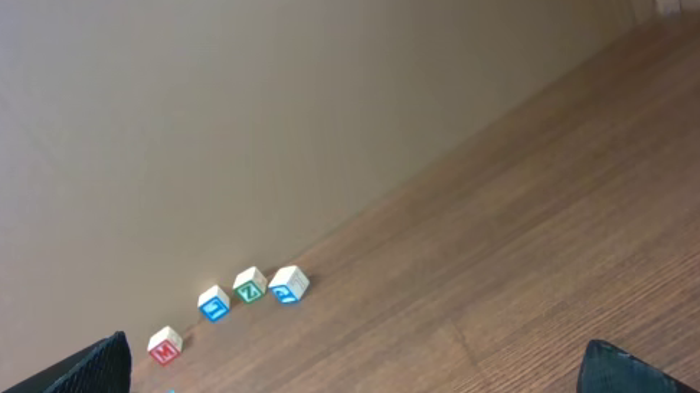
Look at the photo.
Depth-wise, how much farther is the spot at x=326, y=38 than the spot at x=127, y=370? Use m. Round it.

0.49m

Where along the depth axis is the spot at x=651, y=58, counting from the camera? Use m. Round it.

0.55m

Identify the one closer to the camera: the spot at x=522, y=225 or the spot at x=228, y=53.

the spot at x=522, y=225

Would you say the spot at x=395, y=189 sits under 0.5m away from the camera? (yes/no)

no

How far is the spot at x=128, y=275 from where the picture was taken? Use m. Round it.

0.62m

